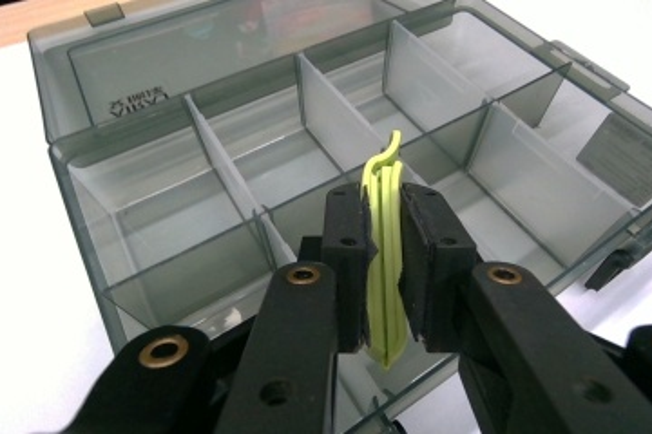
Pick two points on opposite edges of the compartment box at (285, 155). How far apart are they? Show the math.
True span ~ 21.0 cm
Edges: (60, 185), (647, 108)
Apparent span = sqrt((647 - 60)**2 + (185 - 108)**2) = 592 px
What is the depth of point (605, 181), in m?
0.174
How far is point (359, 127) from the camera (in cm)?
14.2
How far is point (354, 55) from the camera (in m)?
0.179
